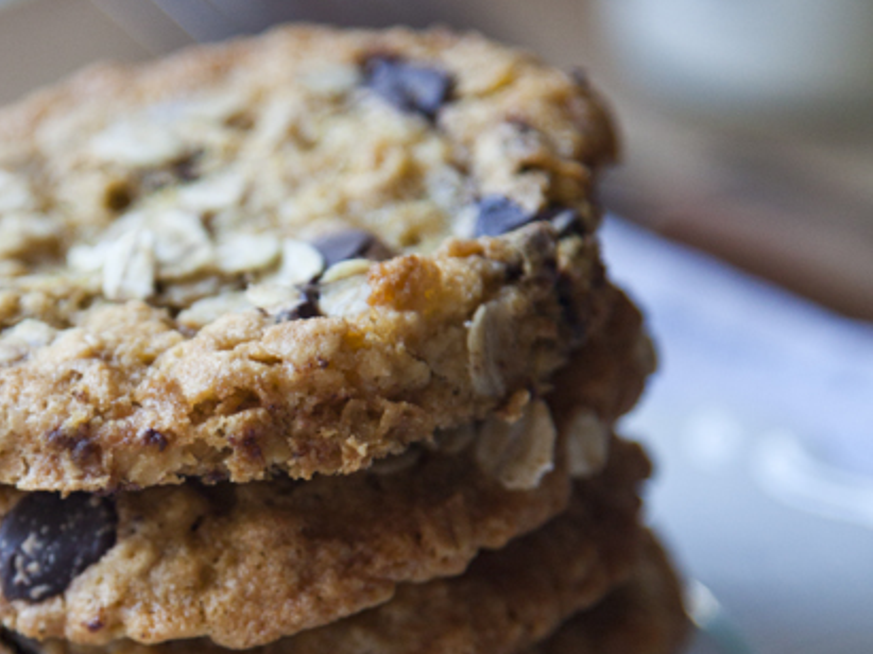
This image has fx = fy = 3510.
> The chocolate chip at [52, 542] length, in metres?
0.013
> What's the camera's distance to the stack of cookies at [219, 512], in metres?
0.329
